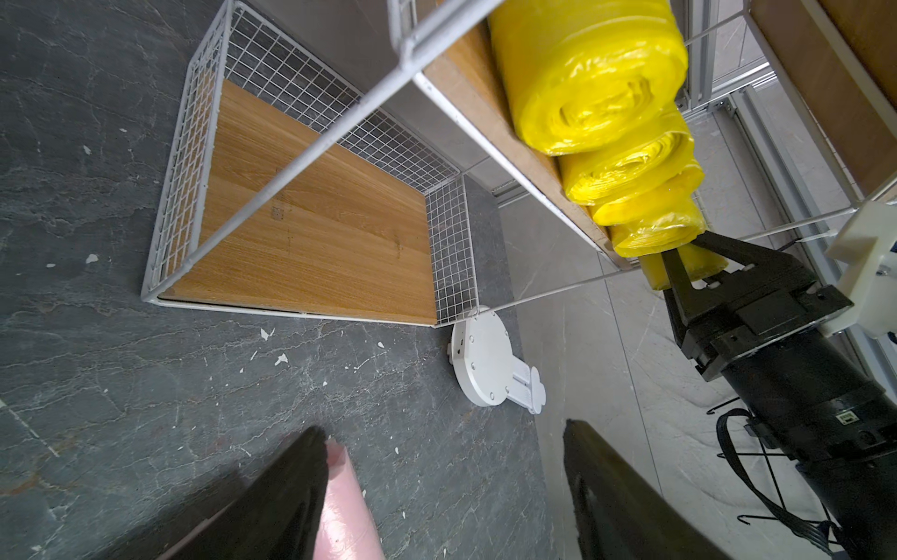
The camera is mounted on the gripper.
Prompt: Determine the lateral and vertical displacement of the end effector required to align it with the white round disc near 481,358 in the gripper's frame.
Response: Right by 4.6 cm / down by 20.2 cm.

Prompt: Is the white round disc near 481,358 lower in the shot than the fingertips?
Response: No.

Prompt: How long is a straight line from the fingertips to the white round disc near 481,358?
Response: Approximately 33.4 cm.

